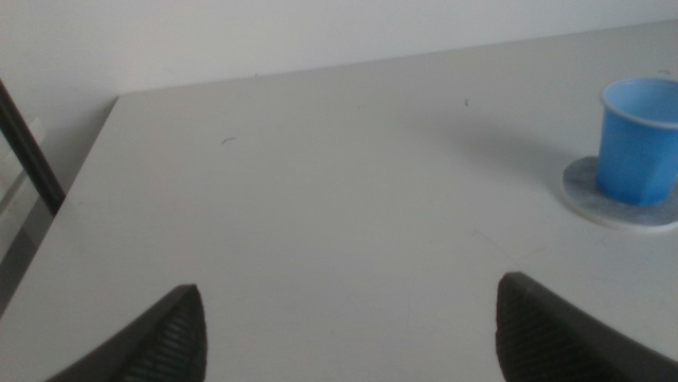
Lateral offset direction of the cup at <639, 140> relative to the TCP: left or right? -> Right
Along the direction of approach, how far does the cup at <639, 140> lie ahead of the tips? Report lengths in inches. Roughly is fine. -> 9 inches
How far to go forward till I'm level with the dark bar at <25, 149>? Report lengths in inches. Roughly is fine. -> 13 inches
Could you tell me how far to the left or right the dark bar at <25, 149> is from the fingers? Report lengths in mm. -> Left 287 millimetres
